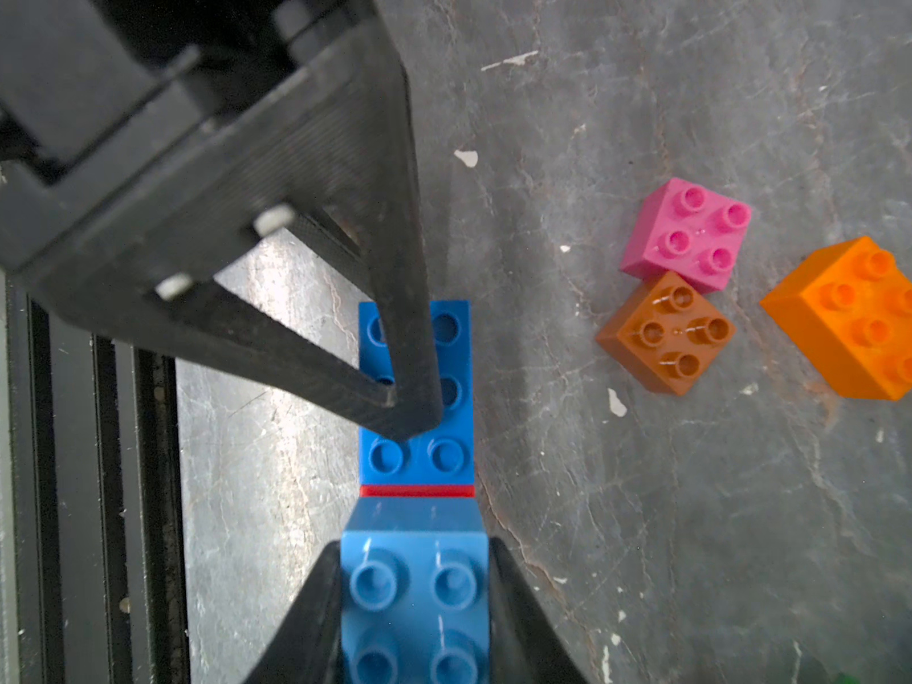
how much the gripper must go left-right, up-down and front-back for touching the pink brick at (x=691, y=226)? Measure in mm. 103 mm right / 60 mm up / 84 mm forward
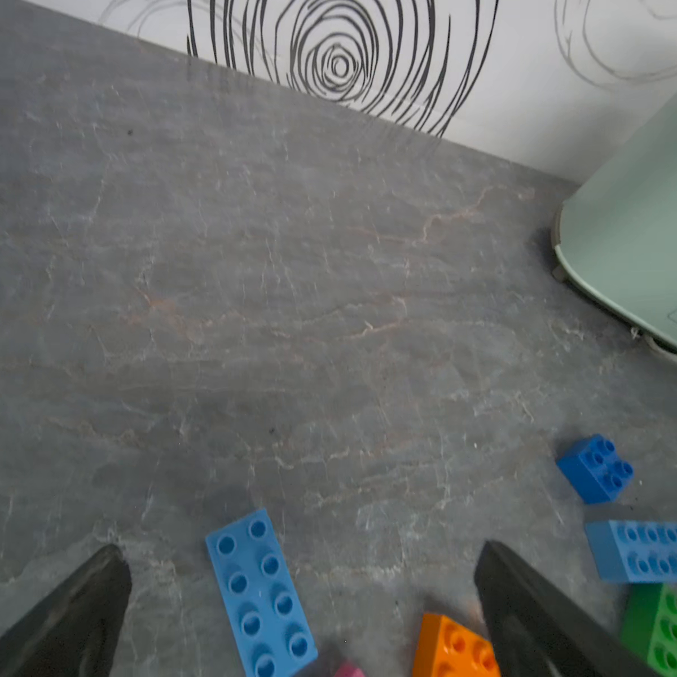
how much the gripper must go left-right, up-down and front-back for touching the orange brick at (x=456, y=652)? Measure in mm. 75 mm right / 116 mm down / 36 mm forward
